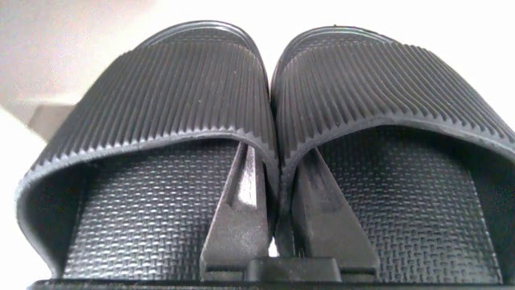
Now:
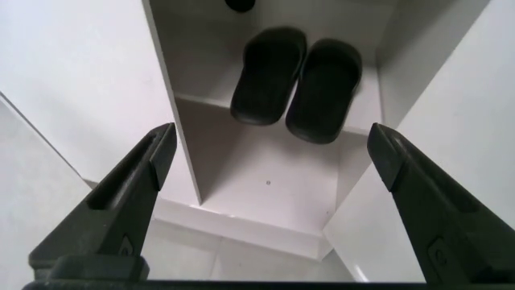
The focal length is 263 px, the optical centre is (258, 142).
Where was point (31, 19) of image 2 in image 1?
out of view
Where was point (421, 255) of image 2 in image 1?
on the gripper
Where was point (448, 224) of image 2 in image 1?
on the gripper
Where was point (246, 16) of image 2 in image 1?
out of view
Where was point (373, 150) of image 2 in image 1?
on the gripper
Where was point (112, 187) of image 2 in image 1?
on the gripper
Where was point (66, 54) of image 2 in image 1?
out of view
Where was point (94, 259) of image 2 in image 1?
on the gripper
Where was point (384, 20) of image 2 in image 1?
out of view
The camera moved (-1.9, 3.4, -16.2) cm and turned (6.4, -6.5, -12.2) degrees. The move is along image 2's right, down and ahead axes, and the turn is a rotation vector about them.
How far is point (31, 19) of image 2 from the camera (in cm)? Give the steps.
Same point in image 1: out of view, so can't triangulate
Depth by eye ≈ 26.7 cm
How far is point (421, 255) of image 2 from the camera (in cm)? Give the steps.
Same point in image 1: it moves with the camera, so can't triangulate
Depth by eye ≈ 8.9 cm
